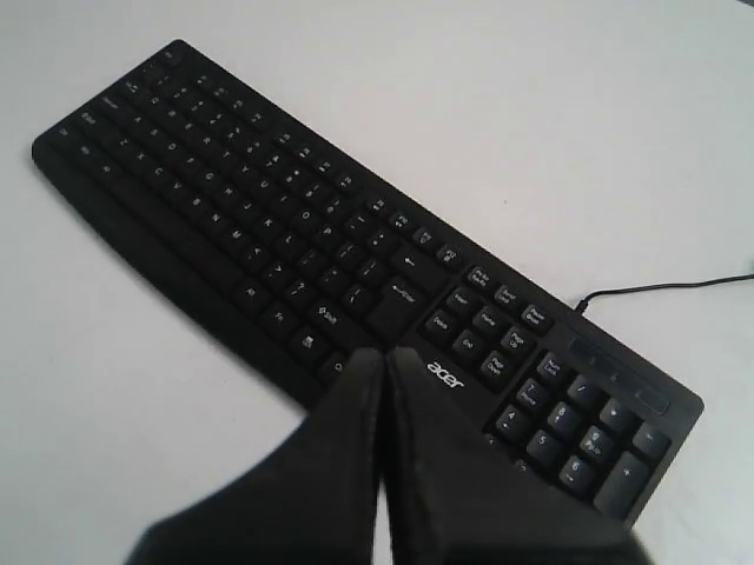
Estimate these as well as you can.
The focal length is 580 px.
Question: To center the gripper on the keyboard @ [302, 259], go left or right? Answer in a sentence.
Answer: In this image, the keyboard sits on the gripper's left.

Question: how far do the fingers have to go forward to get to the keyboard
Use cm. Roughly is fine. Answer in a sentence.
Answer: The axial distance from the jaws to the keyboard is 23 cm.

